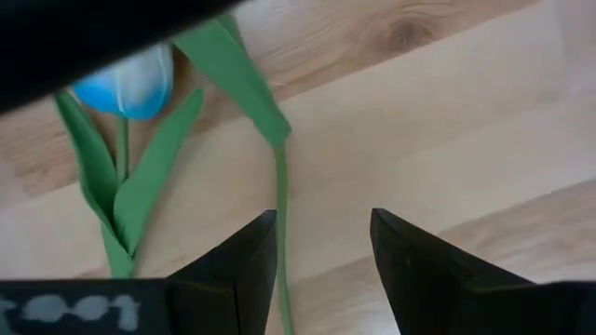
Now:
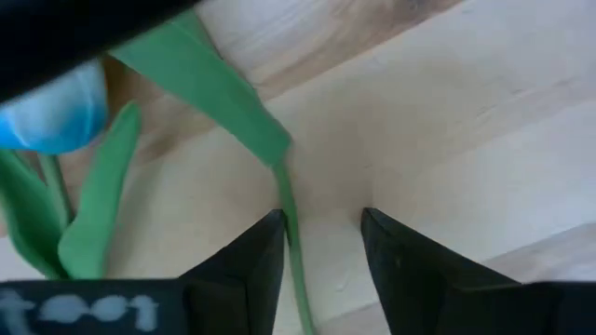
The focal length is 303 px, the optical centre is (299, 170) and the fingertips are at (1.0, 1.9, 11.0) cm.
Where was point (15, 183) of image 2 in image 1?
[84, 140]
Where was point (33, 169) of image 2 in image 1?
[98, 129]
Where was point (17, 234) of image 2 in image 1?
[84, 182]
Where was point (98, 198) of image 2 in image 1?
[152, 157]
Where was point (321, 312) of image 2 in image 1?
[295, 272]
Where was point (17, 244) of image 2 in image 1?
[83, 189]
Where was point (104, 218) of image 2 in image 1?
[158, 176]
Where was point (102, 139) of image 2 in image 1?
[167, 113]
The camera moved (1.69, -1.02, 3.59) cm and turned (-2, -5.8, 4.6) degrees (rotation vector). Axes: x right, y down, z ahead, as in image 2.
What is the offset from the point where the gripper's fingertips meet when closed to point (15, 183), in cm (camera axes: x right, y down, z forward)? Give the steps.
Match in image 1: (84, 140)
Lens distortion: small
With the camera's turn undone = (84, 140) rotated by (2, 5.8, -4.6) degrees = (125, 147)
Disparity in x = 125 - 15 = 110 px
Pixels from centre = 125 - 299 = -174 px
Depth = (focal length * move right - pixels from centre * move ahead) / disparity = (303 * 1.69 - (-174) * 3.59) / 110 = (512.07 - (-624.66)) / 110 = 1136.73 / 110 = 10.3 cm
Right of the camera ≈ -9.8 cm
Down from the camera ≈ 0.5 cm
From the fingertips = (right, down, depth) - fingertips = (-9.8, 0.5, 10.3) - (1.0, 1.9, 11.0) = (-10.8, -1.4, -0.7) cm
Between the fingers? no
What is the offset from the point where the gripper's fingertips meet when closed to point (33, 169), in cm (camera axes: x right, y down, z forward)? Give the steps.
Match in image 1: (98, 129)
Lens distortion: small
With the camera's turn undone = (98, 129) rotated by (2, 5.8, -4.6) degrees = (136, 135)
Disparity in x = 136 - 33 = 103 px
Pixels from centre = 136 - 299 = -163 px
Depth = (focal length * move right - pixels from centre * move ahead) / disparity = (303 * 1.69 - (-163) * 3.59) / 103 = (512.07 - (-585.17)) / 103 = 1097.24 / 103 = 10.7 cm
Right of the camera = (x - centre x) * depth / focal length = (33 - 299) * 10.7 / 303 = -9.4 cm
Down from the camera = (y - centre y) * depth / focal length = (169 - 170) * 10.7 / 303 = 0.0 cm
From the fingertips = (right, down, depth) - fingertips = (-9.4, 0.0, 10.7) - (1.0, 1.9, 11.0) = (-10.4, -1.9, -0.3) cm
Between the fingers? no
